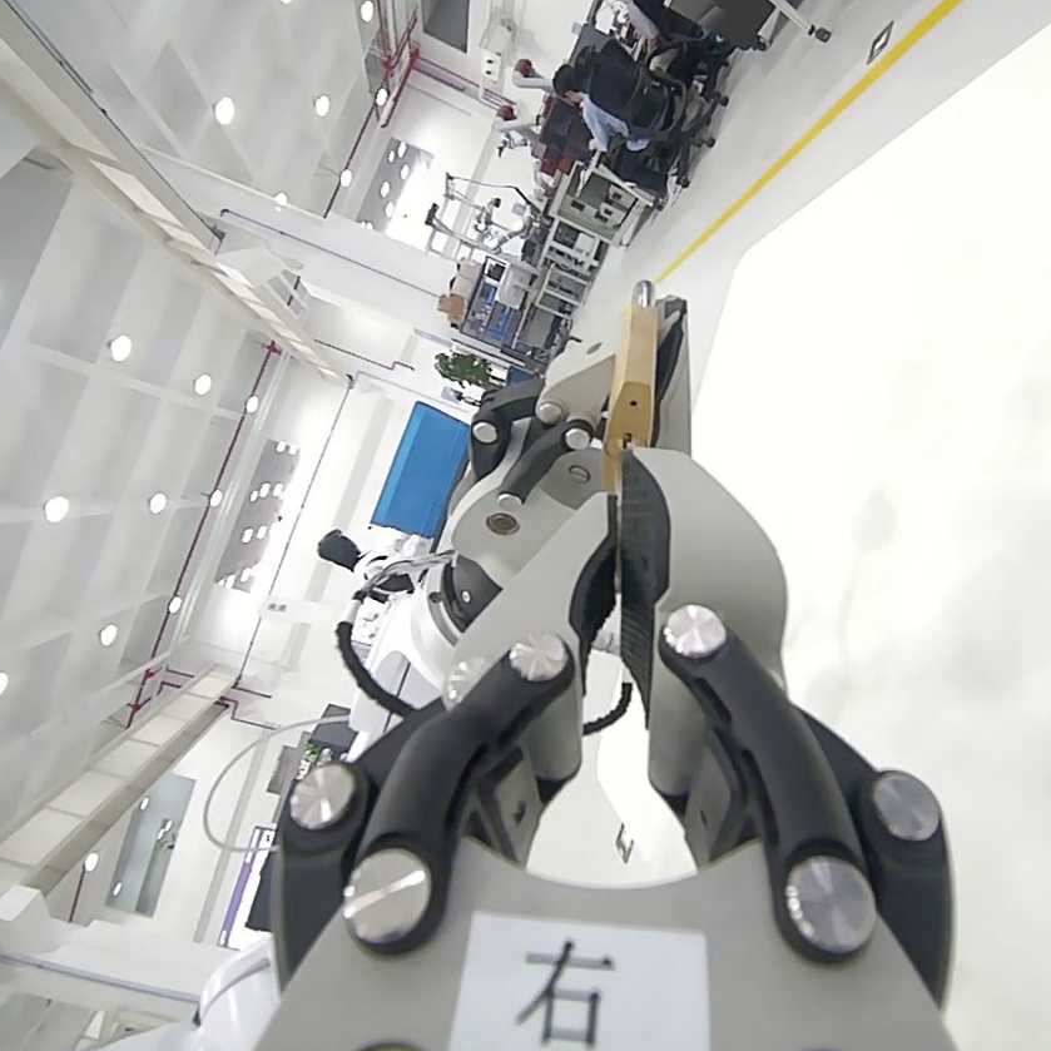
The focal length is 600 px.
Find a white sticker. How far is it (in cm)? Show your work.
Location: (595, 1027)
Opposite edges: (462, 988), (709, 1011)
Apparent size = sqrt((709 - 462)^2 + (1011 - 988)^2) = 248 px
True size: about 2.5 cm
Depth = focal length * true size / apparent size = 600 * 2.5 / 248 = 6.0 cm
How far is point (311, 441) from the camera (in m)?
6.254
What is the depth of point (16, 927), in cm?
327.6
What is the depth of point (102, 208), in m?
3.591
